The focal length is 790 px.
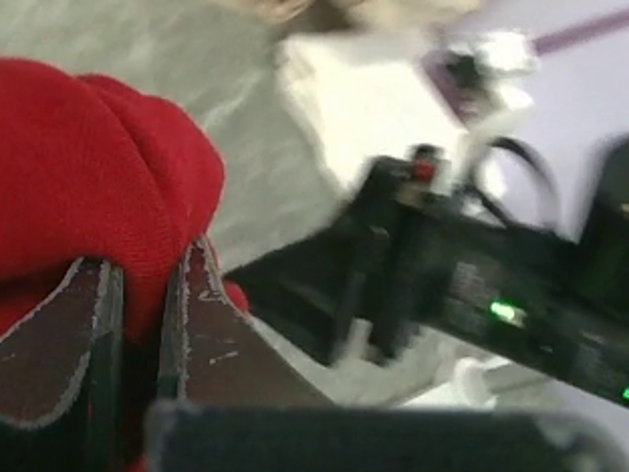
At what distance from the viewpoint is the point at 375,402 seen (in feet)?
2.420

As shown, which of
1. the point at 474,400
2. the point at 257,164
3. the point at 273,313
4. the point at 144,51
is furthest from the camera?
the point at 474,400

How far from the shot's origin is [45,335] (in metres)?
0.090

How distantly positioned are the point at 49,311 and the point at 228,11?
2.327 ft

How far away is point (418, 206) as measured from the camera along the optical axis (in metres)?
0.357

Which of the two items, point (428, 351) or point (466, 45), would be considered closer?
point (466, 45)

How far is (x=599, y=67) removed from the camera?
0.831m

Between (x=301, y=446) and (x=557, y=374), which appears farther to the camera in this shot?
(x=557, y=374)

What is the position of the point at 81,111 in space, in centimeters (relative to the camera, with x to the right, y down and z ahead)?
(-3.9, -2.1, 12.8)

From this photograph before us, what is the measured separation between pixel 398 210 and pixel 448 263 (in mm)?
33

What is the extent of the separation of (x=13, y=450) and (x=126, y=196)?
0.083 m

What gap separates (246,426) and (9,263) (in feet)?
0.325

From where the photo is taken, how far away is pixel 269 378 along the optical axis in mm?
83

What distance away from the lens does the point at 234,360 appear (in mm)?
87

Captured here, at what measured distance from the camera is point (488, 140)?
1.216 ft

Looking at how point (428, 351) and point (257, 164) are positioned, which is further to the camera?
point (428, 351)

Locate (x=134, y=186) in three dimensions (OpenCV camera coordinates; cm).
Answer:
(-2.9, -0.8, 12.4)

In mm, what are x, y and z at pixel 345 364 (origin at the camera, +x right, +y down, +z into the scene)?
(25, 112, 727)

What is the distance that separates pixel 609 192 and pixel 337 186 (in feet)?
1.598

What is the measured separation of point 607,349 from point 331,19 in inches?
21.48

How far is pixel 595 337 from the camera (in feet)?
1.142

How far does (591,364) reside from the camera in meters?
0.353

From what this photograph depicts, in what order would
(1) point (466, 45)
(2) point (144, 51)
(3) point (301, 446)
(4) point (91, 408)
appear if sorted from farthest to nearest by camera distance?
(2) point (144, 51), (1) point (466, 45), (4) point (91, 408), (3) point (301, 446)
